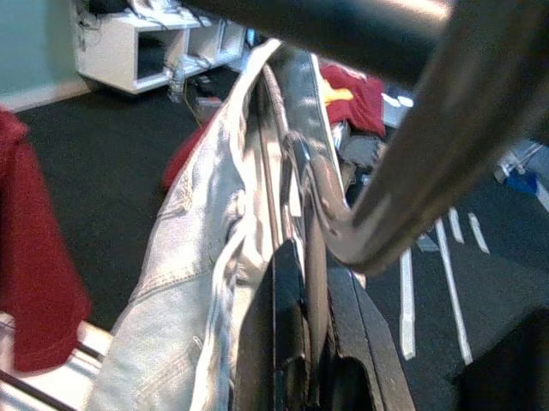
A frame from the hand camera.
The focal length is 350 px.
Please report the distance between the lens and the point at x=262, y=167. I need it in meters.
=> I'd estimate 0.132 m.
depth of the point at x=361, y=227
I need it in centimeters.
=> Roughly 6.6 cm.
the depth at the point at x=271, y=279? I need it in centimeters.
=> Somewhere near 8.0 cm.
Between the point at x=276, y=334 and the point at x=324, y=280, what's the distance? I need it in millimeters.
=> Estimated: 17 mm.
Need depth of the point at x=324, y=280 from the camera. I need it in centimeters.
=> Roughly 7.7 cm from the viewpoint.
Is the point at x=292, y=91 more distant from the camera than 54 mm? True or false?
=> true
